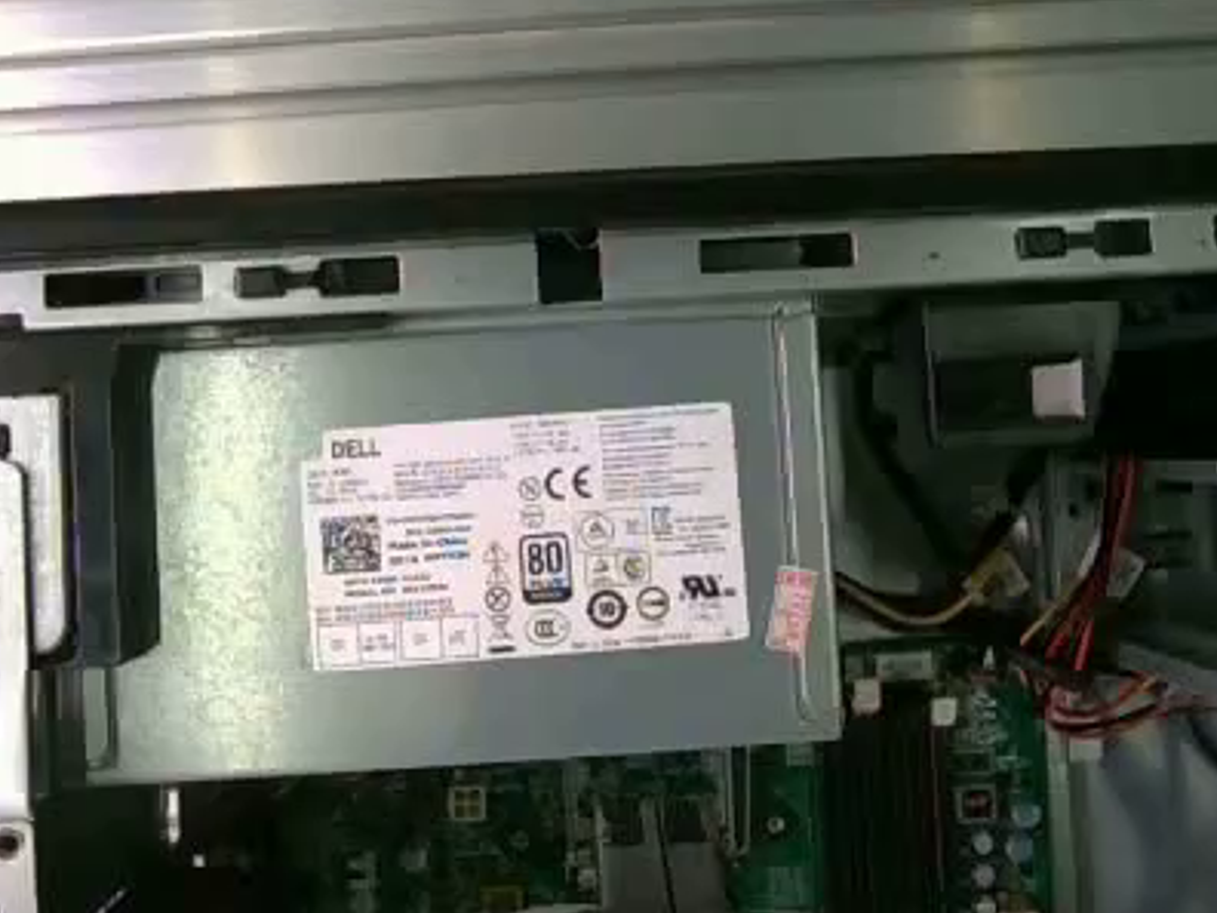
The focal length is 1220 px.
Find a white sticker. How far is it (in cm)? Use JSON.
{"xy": [573, 530], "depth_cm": 21.6}
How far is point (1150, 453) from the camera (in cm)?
32.0
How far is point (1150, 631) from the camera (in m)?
0.335
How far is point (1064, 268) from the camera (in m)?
0.212
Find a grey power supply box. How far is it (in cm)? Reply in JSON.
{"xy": [493, 542], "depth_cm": 21.5}
